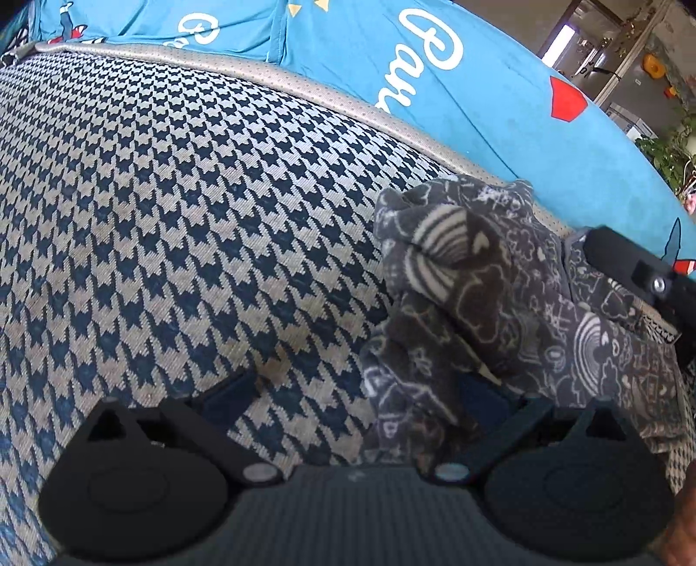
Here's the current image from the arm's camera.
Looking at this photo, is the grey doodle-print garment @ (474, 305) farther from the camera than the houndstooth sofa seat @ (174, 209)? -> no
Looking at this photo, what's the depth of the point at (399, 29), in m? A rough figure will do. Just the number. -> 0.26
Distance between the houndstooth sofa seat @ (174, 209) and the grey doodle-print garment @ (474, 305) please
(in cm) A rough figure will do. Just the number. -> 19
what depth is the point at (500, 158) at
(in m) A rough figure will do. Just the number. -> 0.33
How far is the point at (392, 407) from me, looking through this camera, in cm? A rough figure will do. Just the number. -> 14
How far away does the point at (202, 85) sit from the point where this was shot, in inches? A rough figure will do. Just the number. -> 10
